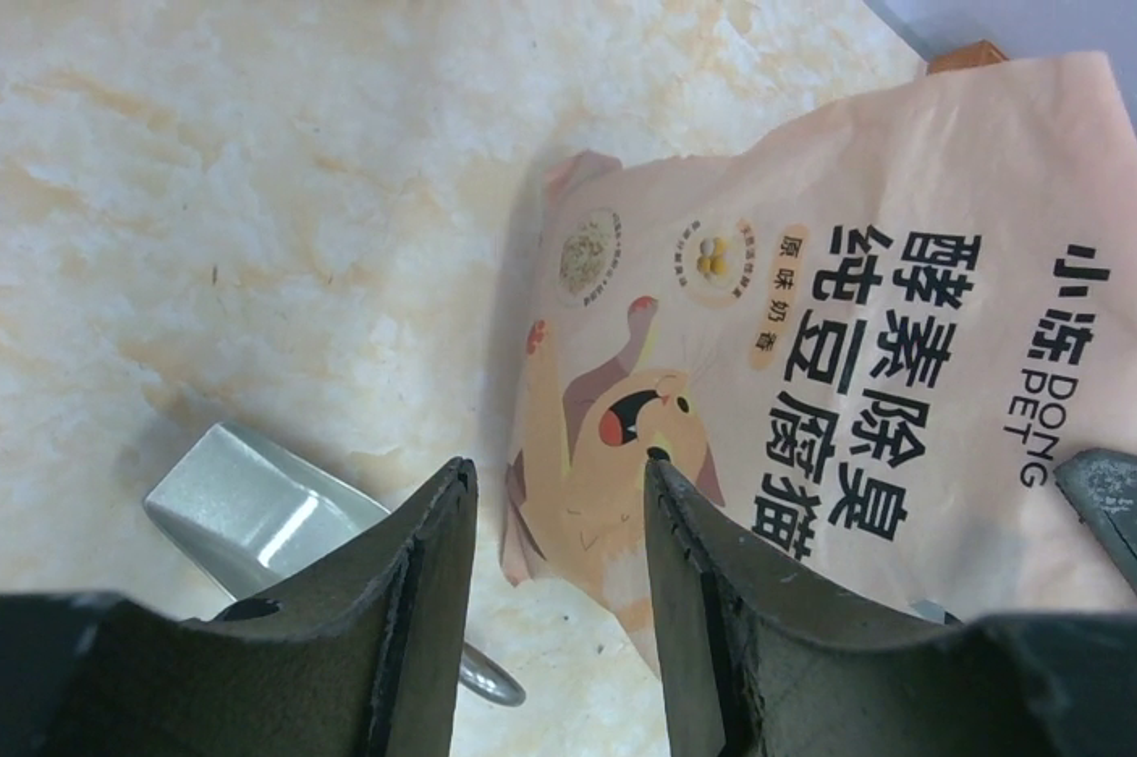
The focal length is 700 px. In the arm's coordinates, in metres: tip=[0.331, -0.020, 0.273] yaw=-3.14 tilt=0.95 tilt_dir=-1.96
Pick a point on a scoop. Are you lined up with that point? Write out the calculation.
Scoop: at (246, 505)
Where the gripper would land if lowered vertically: (332, 415)
Gap right in the image ~ -0.044 m
Gap up in the image ~ -0.044 m
Image right, in the arm's axes = (cos(yaw), sin(yaw)) = (cos(-3.14), sin(-3.14)) = (-1.000, -0.002)
Image up, in the arm's axes = (-sin(yaw), cos(yaw)) = (0.002, -1.000)
Move = gap right * image right + gap up * image up = -0.044 * (-1.000, -0.002) + (-0.044) * (0.002, -1.000) = (0.044, 0.044) m
New position = tip + move = (0.331, -0.020) + (0.044, 0.044) = (0.375, 0.024) m
Length of the move = sqrt(0.044**2 + 0.044**2) = 0.062 m
Lined up (within 0.02 m)? 0.062 >= 0.02, so no
